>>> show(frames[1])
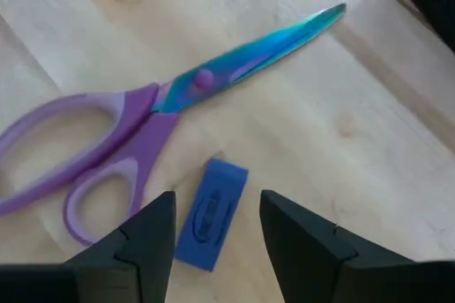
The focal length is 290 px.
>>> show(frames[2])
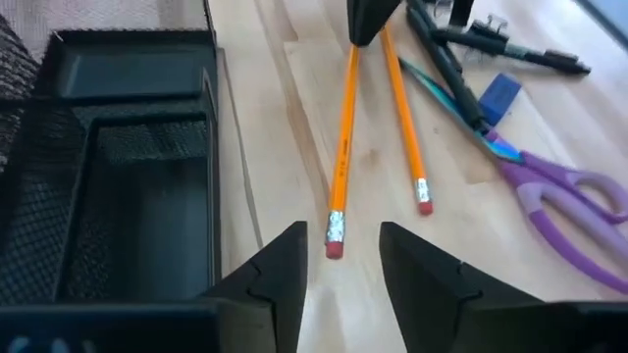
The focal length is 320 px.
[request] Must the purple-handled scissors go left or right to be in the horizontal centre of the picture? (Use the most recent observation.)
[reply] left
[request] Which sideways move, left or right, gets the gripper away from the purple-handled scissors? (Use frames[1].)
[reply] right
